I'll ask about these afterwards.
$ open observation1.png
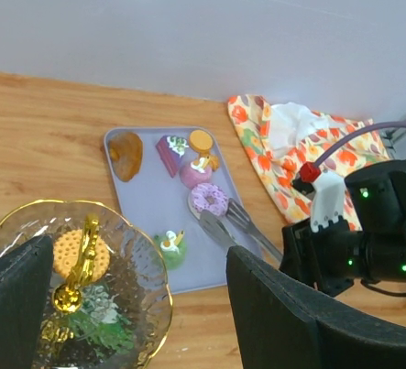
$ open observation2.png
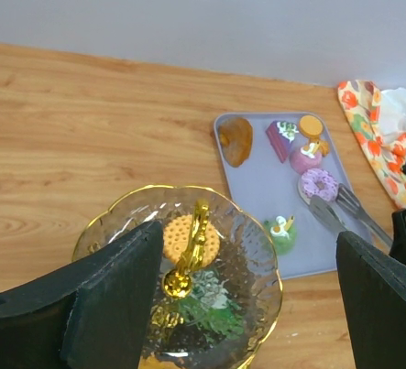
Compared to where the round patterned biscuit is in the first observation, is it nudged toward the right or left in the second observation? Right
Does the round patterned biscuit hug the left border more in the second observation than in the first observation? No
